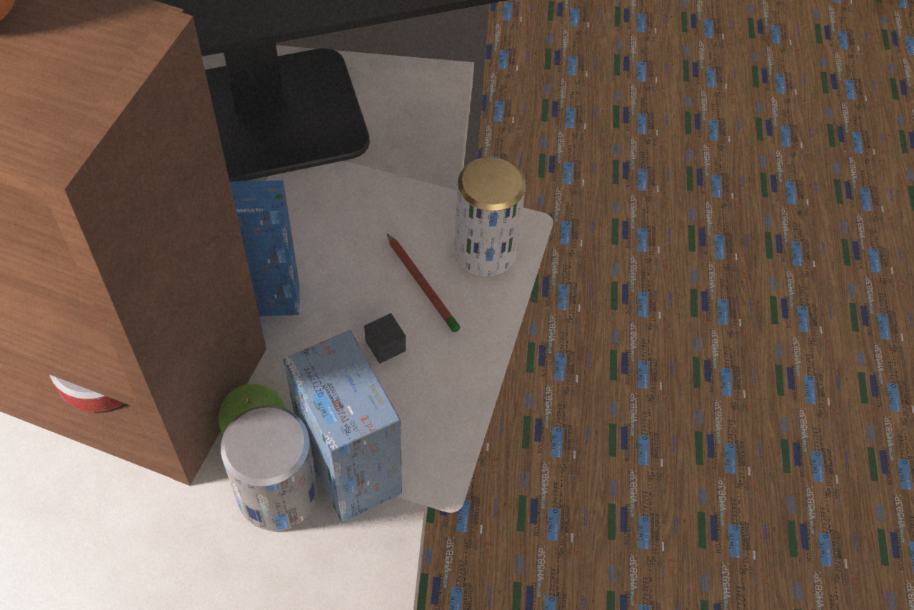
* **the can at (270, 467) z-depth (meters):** 0.92
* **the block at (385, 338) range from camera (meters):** 1.08
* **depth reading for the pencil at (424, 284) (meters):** 1.14
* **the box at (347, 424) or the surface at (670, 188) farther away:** surface at (670, 188)
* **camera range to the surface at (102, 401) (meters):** 1.02
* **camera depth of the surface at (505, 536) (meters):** 2.00
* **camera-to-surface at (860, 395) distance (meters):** 2.18
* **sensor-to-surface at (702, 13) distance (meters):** 2.74
